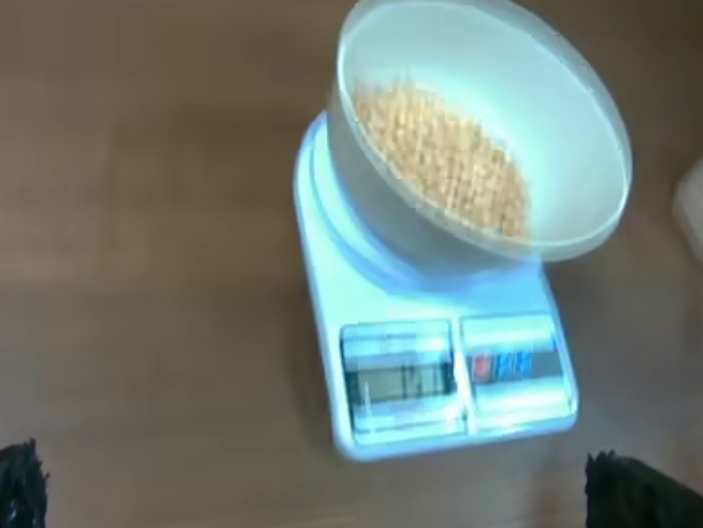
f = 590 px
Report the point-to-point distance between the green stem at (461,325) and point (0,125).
I can't see the green stem here.
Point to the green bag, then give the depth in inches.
I can't see the green bag here.
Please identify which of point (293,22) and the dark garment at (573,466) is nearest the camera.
I can't spot any dark garment.
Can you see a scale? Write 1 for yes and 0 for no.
1
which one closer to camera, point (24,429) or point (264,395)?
That's point (24,429).
